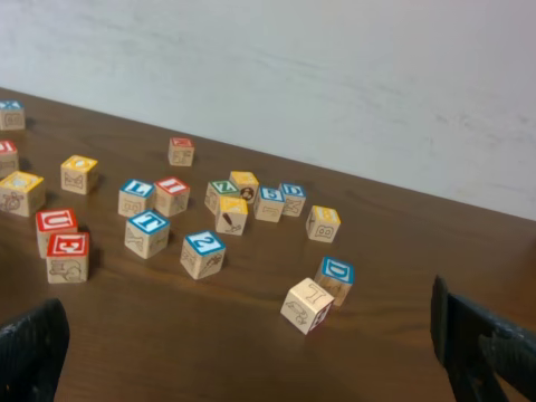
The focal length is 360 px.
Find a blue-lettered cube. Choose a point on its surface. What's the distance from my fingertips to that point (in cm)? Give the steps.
Where the fingertips would meet: at (246, 332), depth: about 9.5 cm
Blue-lettered cube: at (136, 193), depth: about 38.0 cm
Ahead = object depth - fingertip depth = 38.0 - 9.5 = 28.5 cm
Right of the fingertips: about -11.5 cm
Down from the fingertips: about -4.1 cm
Total distance = sqrt(ahead^2 + right^2 + down^2) = sqrt(28.5^2 + (-11.5)^2 + (-4.1)^2) = 31.0 cm
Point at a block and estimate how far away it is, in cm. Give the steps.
Position in the image: (308, 300)
Edges: (290, 290), (323, 319)
Apparent span = sqrt((323 - 290)^2 + (319 - 290)^2) = 44 px
Physical span: about 3.9 cm
Distance = focal length * physical span / apparent span = 360 * 3.9 / 44 = 31.9 cm
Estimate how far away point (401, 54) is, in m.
0.539
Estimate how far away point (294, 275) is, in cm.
37.7
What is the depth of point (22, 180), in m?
0.352
